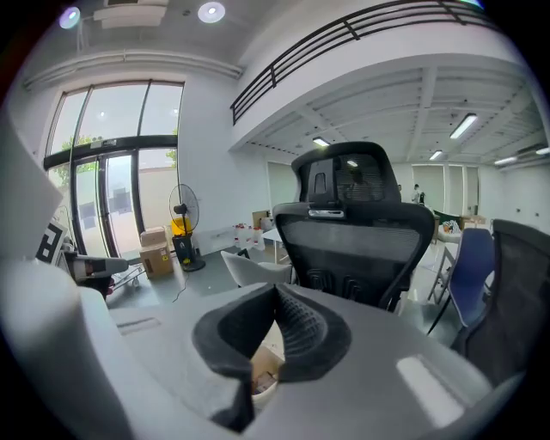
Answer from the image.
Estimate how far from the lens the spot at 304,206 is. 0.37 m.
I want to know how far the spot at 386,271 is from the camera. 0.29 m.
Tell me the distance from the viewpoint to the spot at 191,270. 1.90 m.
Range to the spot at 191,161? 2.38 m.
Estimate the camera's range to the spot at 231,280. 1.67 m.
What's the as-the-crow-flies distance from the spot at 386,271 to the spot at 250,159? 3.79 m.
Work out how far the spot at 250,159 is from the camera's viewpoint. 3.42 m.
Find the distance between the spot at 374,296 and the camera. 0.36 m.
